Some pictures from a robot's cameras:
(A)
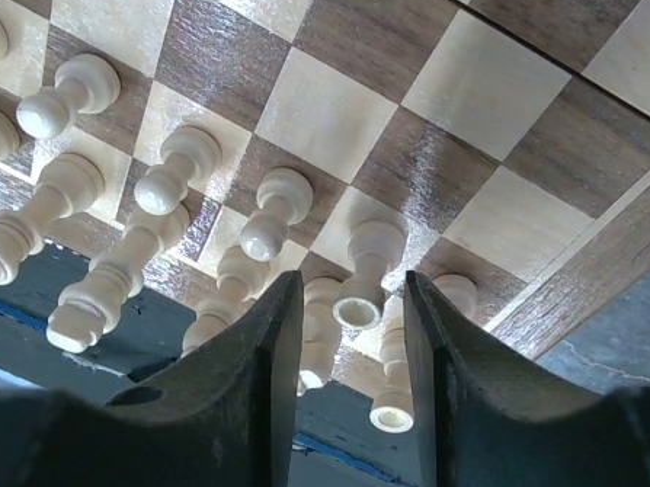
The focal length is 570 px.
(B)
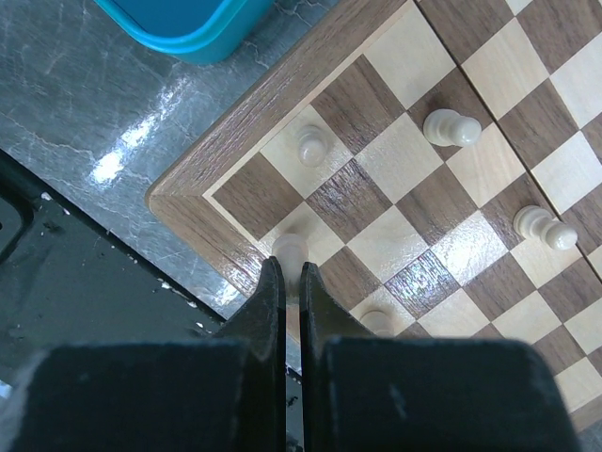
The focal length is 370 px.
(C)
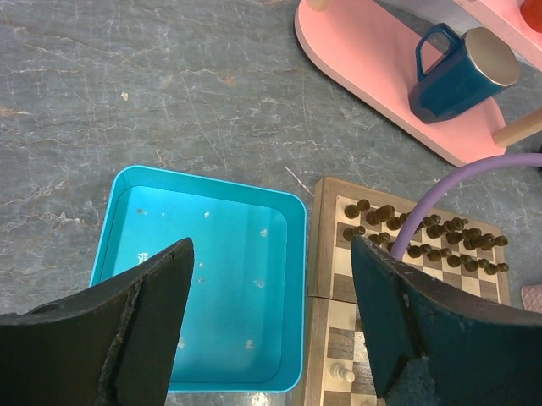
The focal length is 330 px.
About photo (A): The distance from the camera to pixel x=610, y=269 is 16 cm.
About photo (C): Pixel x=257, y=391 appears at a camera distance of 27 cm.
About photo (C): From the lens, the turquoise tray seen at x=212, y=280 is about 34 cm away.
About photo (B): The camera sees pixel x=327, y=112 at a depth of 16 cm.
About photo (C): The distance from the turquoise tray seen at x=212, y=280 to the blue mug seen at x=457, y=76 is 37 cm.
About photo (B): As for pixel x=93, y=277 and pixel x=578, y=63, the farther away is pixel x=93, y=277.
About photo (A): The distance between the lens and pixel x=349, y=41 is 13 cm.
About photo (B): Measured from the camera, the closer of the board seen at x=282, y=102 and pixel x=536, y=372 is pixel x=536, y=372.
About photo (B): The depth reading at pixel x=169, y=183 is 16 cm.
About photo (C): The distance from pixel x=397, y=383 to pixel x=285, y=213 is 29 cm.
